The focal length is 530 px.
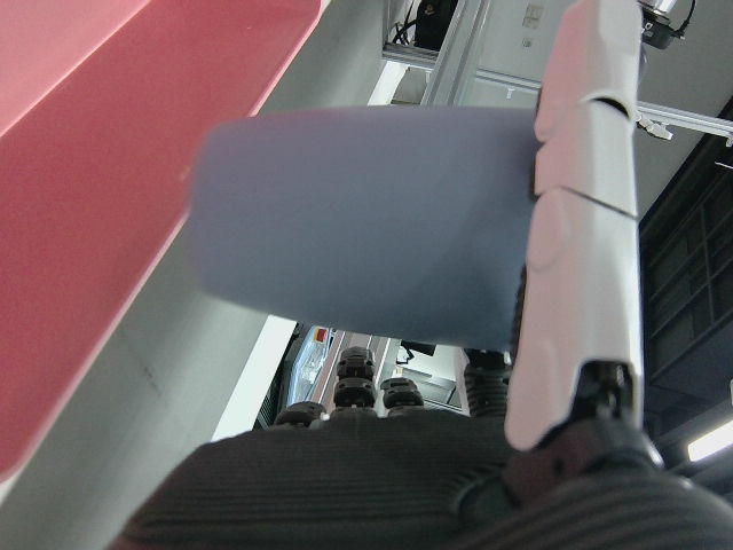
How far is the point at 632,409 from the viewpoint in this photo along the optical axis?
74 millimetres

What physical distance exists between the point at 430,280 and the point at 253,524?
0.068m

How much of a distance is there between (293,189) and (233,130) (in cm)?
2.6

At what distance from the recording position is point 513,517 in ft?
0.241

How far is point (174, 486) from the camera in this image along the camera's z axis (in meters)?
0.088

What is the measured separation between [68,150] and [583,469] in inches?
12.03

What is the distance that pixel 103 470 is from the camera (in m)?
0.457

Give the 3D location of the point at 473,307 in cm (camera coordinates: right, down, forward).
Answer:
(2.6, 0.7, 13.0)

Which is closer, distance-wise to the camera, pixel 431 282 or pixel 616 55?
pixel 616 55

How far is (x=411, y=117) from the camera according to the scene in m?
0.128

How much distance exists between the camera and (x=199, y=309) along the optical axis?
21.97 inches

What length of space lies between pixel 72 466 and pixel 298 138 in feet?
1.311

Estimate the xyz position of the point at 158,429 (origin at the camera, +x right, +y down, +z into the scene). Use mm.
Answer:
(-213, 153, 539)

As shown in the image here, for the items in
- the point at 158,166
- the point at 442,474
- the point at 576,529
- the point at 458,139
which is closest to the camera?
the point at 576,529

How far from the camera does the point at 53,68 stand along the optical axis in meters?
0.302

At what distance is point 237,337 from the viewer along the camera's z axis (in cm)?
69.5

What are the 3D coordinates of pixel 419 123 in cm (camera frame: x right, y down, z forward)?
(1.2, -3.7, 12.6)

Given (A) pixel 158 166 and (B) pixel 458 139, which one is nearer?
(B) pixel 458 139

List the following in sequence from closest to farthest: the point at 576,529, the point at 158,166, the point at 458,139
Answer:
the point at 576,529 < the point at 458,139 < the point at 158,166

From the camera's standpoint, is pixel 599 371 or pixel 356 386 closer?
pixel 599 371

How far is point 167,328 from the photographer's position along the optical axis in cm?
50.3

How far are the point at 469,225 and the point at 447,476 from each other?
0.188 feet

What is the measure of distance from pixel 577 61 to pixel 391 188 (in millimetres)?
46
